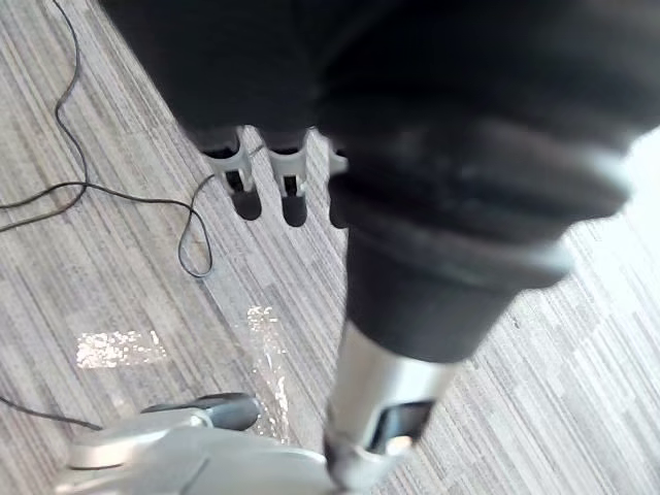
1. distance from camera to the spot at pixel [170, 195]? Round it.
Roughly 24 in
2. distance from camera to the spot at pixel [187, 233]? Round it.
Roughly 24 in
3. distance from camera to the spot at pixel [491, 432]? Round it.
Roughly 28 in
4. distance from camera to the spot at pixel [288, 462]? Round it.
Roughly 10 in
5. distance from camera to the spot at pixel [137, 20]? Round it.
Roughly 2 in
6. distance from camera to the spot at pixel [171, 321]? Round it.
Roughly 23 in
